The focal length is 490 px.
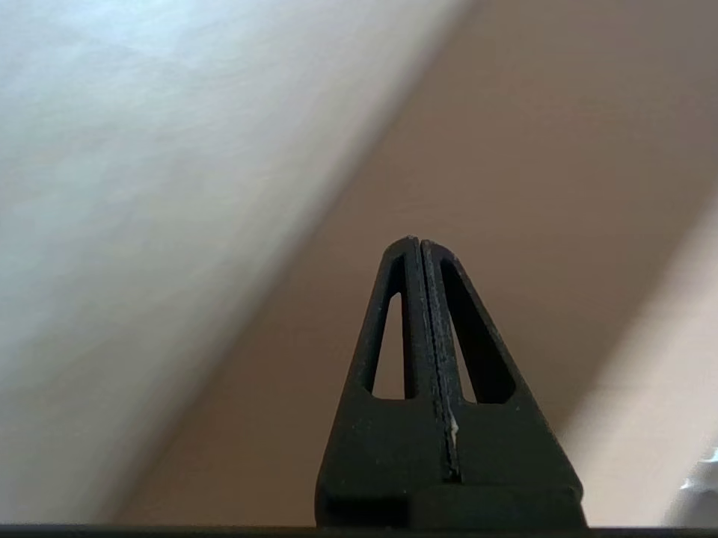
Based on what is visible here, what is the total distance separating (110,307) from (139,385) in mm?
44

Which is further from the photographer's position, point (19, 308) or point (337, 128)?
point (337, 128)

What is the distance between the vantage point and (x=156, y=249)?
210mm

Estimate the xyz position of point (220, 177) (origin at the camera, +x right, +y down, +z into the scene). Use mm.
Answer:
(-61, -40, 217)

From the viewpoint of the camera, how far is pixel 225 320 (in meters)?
0.246

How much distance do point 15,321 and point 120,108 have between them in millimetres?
89

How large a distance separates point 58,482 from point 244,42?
0.208 meters

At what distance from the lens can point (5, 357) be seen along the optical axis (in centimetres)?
18.6

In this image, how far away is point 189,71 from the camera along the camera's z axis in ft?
0.633

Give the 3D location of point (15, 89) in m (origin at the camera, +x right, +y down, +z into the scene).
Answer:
(-0.111, -0.058, 0.161)

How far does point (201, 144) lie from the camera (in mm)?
207

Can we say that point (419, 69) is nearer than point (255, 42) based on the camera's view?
No

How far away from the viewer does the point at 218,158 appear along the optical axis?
21.4 centimetres

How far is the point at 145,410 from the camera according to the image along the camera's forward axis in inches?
9.25

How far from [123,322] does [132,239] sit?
38 millimetres

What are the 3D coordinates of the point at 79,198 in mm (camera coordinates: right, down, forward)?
(-104, -26, 184)

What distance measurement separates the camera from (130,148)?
0.189 m

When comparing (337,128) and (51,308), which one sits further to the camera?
(337,128)

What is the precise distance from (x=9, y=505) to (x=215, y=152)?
0.172 m

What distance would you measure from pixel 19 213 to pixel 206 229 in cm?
7.0

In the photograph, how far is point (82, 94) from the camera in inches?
6.80
